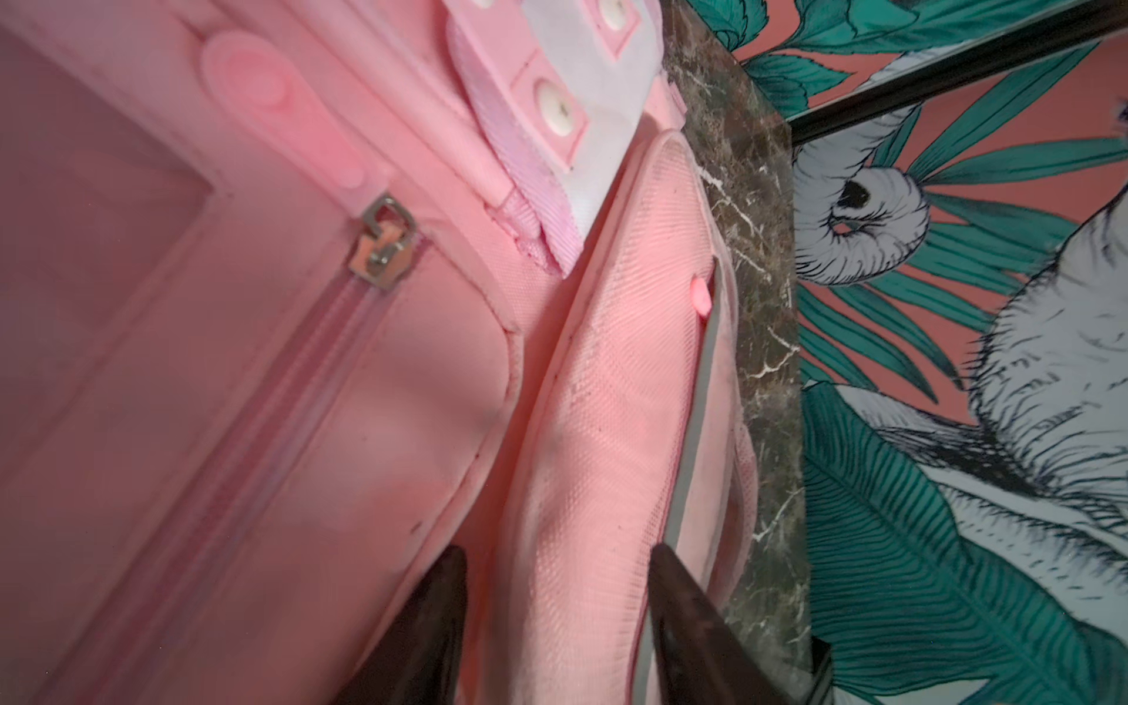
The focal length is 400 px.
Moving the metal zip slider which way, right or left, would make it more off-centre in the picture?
left

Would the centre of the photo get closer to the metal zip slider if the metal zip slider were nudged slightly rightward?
yes

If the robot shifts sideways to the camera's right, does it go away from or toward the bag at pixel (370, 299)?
away from

